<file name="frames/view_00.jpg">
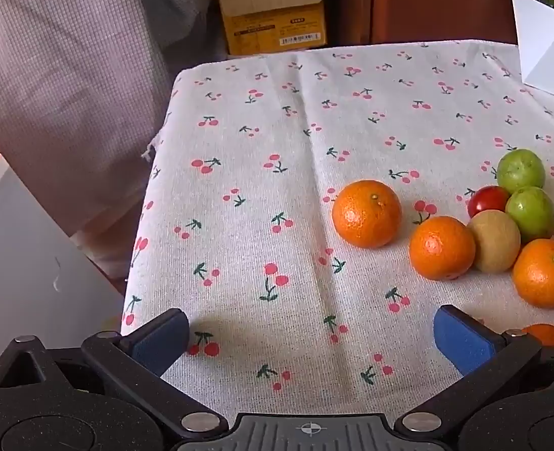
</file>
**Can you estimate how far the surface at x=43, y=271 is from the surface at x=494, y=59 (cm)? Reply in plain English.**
Straight line: 46.7 cm.

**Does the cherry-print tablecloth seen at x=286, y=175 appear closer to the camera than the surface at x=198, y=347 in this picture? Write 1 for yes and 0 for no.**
0

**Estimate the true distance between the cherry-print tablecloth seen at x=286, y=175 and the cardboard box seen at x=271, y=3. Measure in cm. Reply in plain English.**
I'd say 29.5 cm.

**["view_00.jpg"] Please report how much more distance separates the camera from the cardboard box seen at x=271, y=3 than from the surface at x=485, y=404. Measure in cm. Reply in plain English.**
Looks like 33.0 cm.

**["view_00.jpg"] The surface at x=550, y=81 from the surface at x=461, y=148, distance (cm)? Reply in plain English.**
approx 15.2 cm

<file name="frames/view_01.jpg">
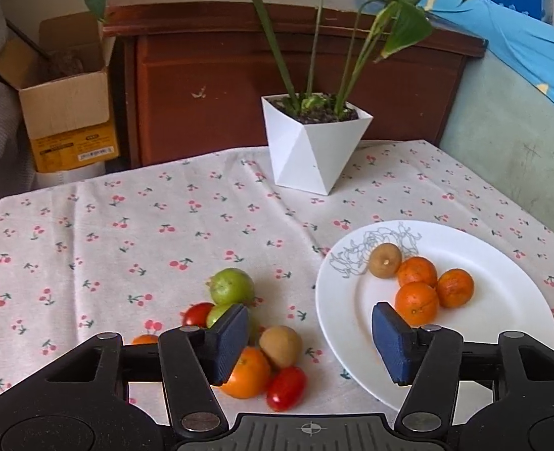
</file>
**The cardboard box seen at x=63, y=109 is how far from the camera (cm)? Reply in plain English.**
It's 42.1 cm away.

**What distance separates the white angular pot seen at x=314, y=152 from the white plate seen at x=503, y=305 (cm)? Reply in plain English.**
I'd say 22.3 cm.

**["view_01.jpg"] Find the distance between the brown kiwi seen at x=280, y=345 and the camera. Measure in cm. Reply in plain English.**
The brown kiwi seen at x=280, y=345 sits about 22.0 cm away.

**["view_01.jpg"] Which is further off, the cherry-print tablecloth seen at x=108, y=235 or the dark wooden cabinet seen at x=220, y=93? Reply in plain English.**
I'd go with the dark wooden cabinet.

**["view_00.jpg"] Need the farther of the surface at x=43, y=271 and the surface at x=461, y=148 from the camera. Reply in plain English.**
It's the surface at x=43, y=271.

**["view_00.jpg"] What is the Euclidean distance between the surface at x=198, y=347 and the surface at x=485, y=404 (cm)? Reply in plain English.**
approx 11.8 cm

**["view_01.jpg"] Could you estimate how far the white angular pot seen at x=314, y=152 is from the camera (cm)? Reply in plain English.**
About 35.0 cm.

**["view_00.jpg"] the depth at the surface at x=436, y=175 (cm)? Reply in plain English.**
About 20.6 cm from the camera.

